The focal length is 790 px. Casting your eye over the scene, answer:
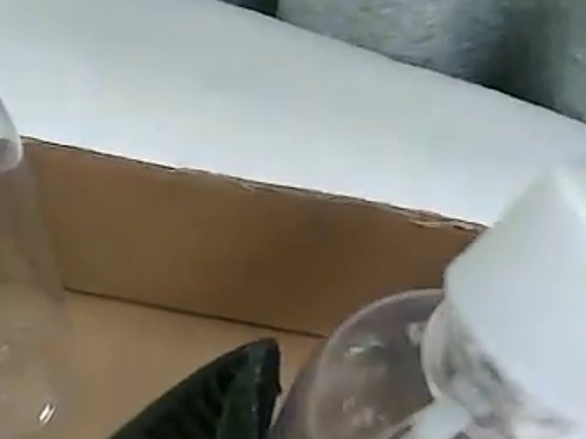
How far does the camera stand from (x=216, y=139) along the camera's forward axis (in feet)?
1.054

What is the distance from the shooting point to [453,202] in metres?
0.311

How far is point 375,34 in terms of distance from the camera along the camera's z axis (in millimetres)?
369

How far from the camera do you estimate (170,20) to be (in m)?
0.375

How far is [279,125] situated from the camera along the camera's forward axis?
33.3cm

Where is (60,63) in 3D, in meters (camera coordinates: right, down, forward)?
(-0.097, -0.065, 0.341)

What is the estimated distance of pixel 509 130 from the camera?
1.126 ft

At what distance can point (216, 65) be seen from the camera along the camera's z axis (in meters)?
0.357

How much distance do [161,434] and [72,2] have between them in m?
0.308

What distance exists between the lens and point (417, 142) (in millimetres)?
335

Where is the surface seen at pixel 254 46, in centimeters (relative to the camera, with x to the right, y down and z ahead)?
(-1.7, -8.0, 37.0)

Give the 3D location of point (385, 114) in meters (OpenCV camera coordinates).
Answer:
(0.041, -0.046, 0.346)

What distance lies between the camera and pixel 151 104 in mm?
333
